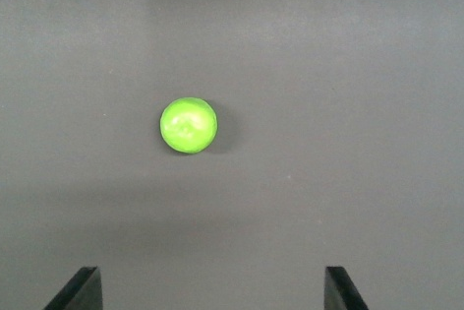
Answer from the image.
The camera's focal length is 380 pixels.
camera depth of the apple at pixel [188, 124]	49.9 centimeters
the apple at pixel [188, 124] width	7.8 centimeters
